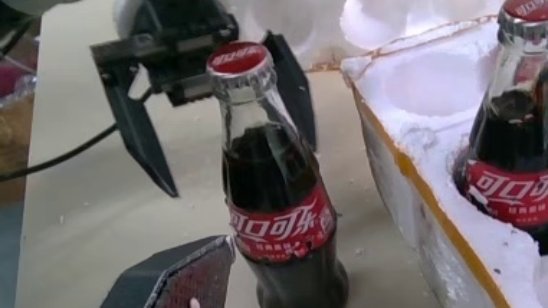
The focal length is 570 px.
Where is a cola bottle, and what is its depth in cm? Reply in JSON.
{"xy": [282, 213], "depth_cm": 27.1}
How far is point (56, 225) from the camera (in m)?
0.443
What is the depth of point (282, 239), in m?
0.280
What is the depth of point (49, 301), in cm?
39.3
